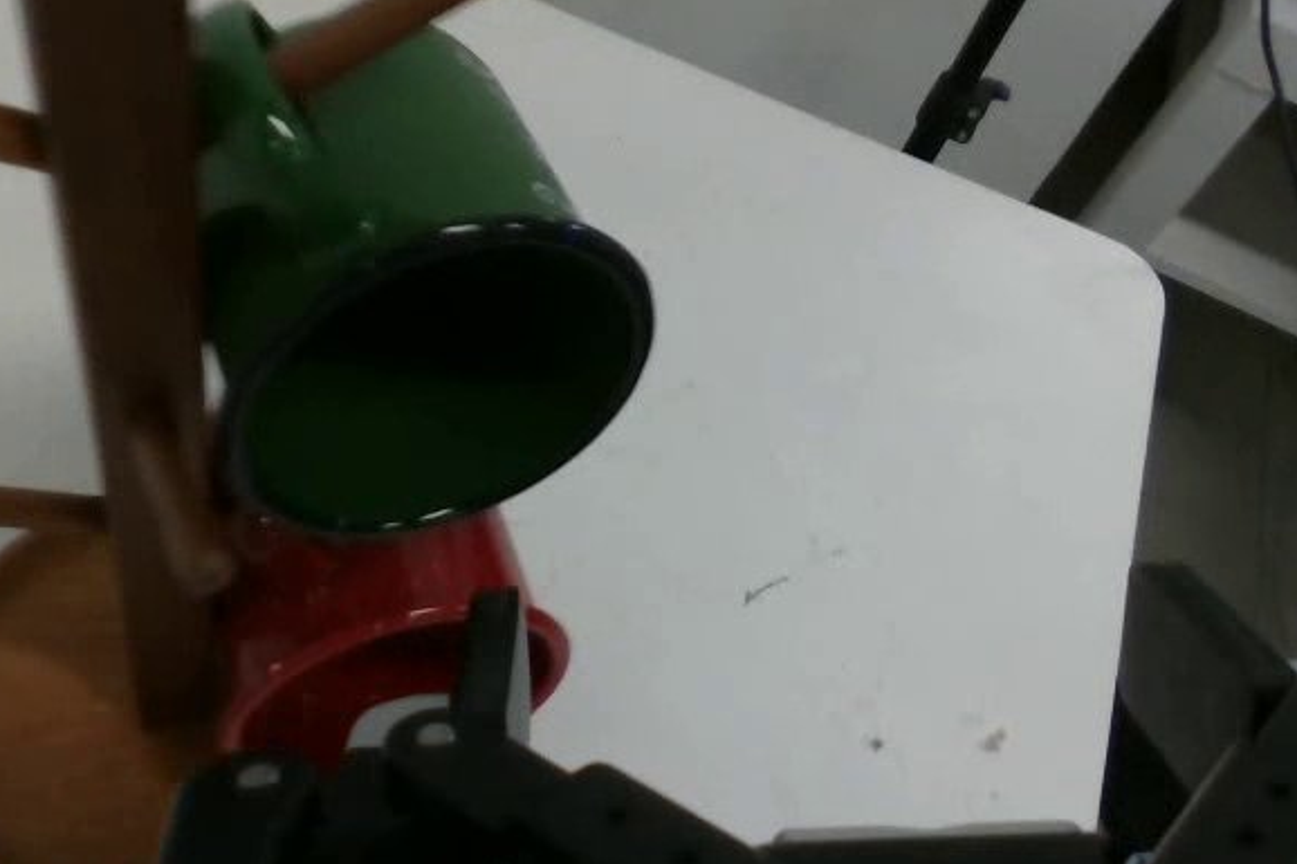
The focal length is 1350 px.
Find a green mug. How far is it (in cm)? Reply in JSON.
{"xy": [427, 335], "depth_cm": 31.5}
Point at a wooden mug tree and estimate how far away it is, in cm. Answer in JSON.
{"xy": [68, 683], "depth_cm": 42.9}
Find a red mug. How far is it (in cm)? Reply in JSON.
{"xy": [344, 629], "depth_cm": 33.4}
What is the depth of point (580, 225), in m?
0.247
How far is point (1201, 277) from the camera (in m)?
1.248
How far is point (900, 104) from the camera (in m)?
1.164
